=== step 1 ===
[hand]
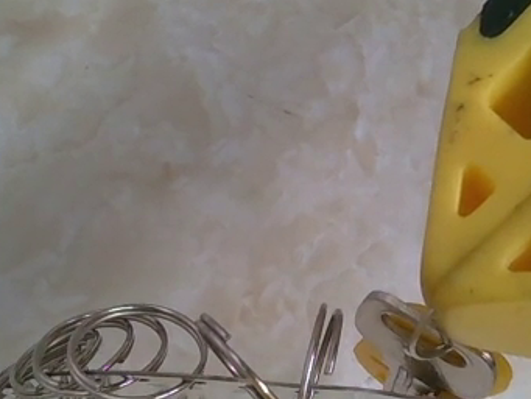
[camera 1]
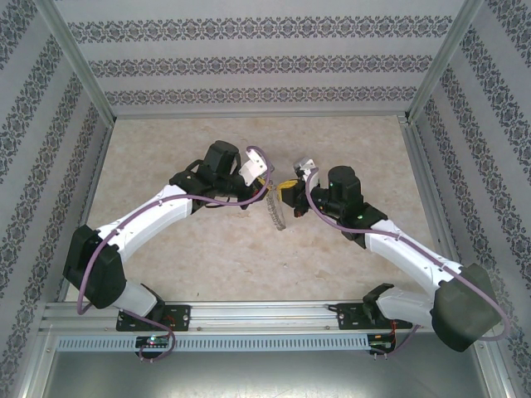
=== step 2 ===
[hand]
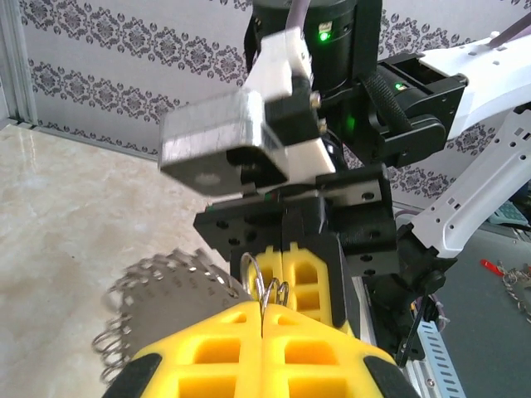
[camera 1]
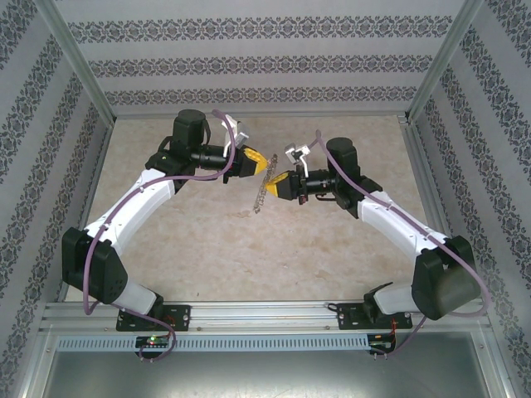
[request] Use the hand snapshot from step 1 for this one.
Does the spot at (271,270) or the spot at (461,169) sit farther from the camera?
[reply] The spot at (271,270)
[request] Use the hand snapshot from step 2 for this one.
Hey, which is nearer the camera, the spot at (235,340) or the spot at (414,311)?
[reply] The spot at (235,340)
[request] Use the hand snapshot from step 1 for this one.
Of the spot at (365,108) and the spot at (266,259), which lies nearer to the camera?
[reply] The spot at (266,259)
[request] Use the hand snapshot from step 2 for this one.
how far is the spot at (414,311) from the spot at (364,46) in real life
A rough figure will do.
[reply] Around 466mm
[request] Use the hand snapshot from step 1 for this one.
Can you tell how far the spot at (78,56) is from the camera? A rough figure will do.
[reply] Around 374mm
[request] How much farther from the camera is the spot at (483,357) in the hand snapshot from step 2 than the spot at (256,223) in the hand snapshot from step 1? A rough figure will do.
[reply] 178mm
